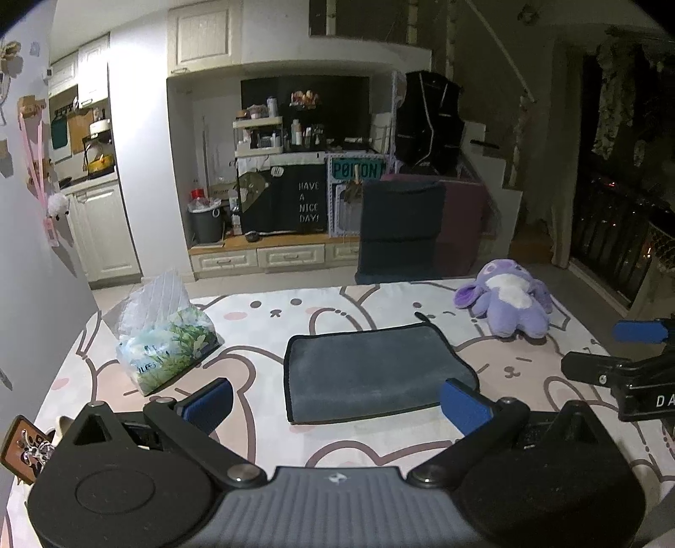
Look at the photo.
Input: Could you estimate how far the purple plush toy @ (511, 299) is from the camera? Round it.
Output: It's roughly 23 in from the lens.
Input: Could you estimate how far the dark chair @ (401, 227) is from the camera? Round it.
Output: It's roughly 52 in from the lens.
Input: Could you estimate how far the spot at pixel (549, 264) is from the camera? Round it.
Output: It's roughly 99 in from the lens.
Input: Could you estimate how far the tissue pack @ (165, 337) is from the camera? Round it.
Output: It's roughly 18 in from the lens.
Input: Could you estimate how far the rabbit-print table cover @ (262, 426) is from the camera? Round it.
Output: It's roughly 17 in from the lens.
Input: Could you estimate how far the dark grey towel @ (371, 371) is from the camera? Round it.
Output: It's roughly 20 in from the lens.
